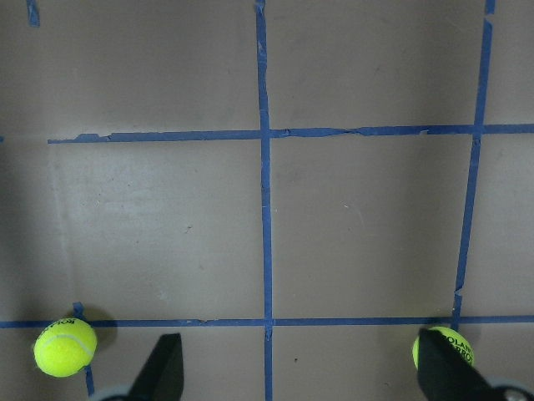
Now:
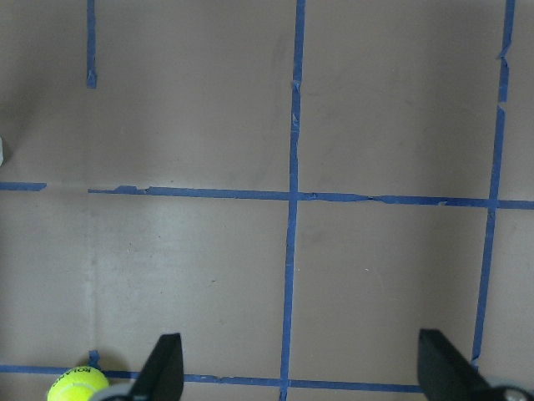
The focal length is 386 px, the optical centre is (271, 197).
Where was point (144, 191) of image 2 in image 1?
[107, 138]
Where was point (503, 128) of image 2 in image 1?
[490, 44]
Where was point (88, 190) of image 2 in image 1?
[48, 141]
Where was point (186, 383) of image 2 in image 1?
[173, 328]
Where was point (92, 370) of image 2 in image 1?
[76, 321]
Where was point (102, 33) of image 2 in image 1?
out of view
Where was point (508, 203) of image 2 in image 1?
[495, 128]
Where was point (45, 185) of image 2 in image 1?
[2, 139]
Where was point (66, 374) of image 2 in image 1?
[50, 327]
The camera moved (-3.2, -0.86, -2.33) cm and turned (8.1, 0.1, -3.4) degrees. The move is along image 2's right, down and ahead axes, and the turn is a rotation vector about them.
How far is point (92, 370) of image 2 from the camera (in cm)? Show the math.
Match in image 1: (76, 321)
Lens distortion: small
Corrected for the turn = (76, 321) rotated by (-8.1, -0.1, 3.4) degrees = (55, 372)
Disparity in x = 55 − 92 = -37 px
Pixels from centre = 55 − 271 = -216 px
Depth = (focal length × move right − pixels from centre × move ahead) ÷ disparity = (386 × (-3.2) − (-216) × (-2.33)) ÷ (-37) = (-1235.2 − 503.28) ÷ (-37) = -1738.48 ÷ (-37) = 47.0 cm
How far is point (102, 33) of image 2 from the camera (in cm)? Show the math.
Match in image 1: out of view, so can't triangulate
Depth by eye ≈ 45.0 cm
